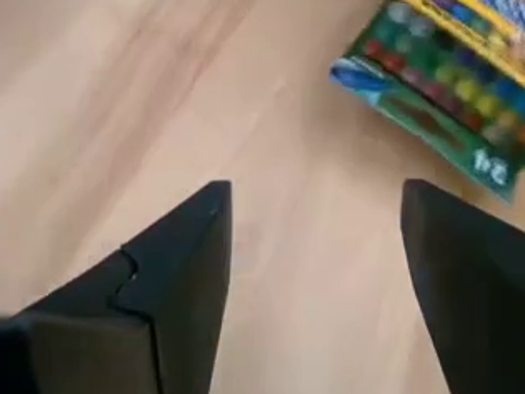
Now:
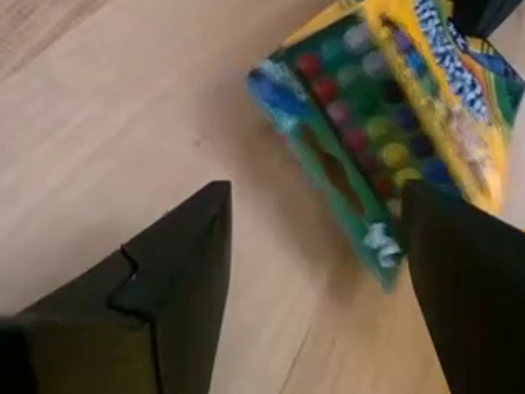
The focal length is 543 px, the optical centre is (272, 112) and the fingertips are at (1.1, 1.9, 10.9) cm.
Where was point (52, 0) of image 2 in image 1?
[186, 60]
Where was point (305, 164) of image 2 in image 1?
[400, 122]
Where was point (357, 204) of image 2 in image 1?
[455, 141]
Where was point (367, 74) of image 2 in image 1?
[417, 36]
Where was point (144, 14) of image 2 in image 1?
[246, 48]
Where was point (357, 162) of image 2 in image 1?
[442, 108]
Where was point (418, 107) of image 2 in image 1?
[471, 45]
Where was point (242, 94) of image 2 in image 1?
[331, 87]
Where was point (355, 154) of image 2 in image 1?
[438, 102]
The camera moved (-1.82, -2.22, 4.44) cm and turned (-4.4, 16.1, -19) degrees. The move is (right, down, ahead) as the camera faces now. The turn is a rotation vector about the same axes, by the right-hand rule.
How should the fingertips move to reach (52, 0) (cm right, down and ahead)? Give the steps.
Match in image 1: (186, 60)
Lens distortion: small
Without the rotation = (186, 60) rotated by (4.4, -16.1, 19) degrees = (51, -43)
Shift in y = -43 - 0 = -43 px
Pixels from centre = -43 - 112 = -155 px
Depth = (focal length * move down - pixels from centre * move ahead) / shift = (543 * (-2.22) - (-155) * 4.44) / (-43) = (-1205.46 - (-688.2)) / (-43) = -517.26 / (-43) = 12.0 cm
Right of the camera = (x - centre x) * depth / focal length = (52 - 272) * 12.0 / 543 = -4.9 cm
Down from the camera = (y - centre y) * depth / focal length = (0 - 112) * 12.0 / 543 = -2.5 cm
From the fingertips = (right, down, depth) - fingertips = (-4.9, -2.5, 12.0) - (1.1, 1.9, 10.9) = (-6.0, -4.4, 1.1) cm
Between the fingers? no
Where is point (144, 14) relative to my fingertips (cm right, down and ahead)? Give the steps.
Match in image 1: (246, 48)
Lens distortion: small
Without the rotation = (246, 48) rotated by (4.4, -16.1, 19) degrees = (120, -30)
Shift in y = -30 - 14 = -44 px
Pixels from centre = -30 - 112 = -142 px
Depth = (focal length * move down - pixels from centre * move ahead) / shift = (543 * (-2.22) - (-142) * 4.44) / (-44) = (-1205.46 - (-630.48)) / (-44) = -574.98 / (-44) = 13.1 cm
Right of the camera = (x - centre x) * depth / focal length = (144 - 272) * 13.1 / 543 = -3.1 cm
Down from the camera = (y - centre y) * depth / focal length = (14 - 112) * 13.1 / 543 = -2.4 cm
From the fingertips = (right, down, depth) - fingertips = (-3.1, -2.4, 13.1) - (1.1, 1.9, 10.9) = (-4.2, -4.3, 2.2) cm
Between the fingers? no
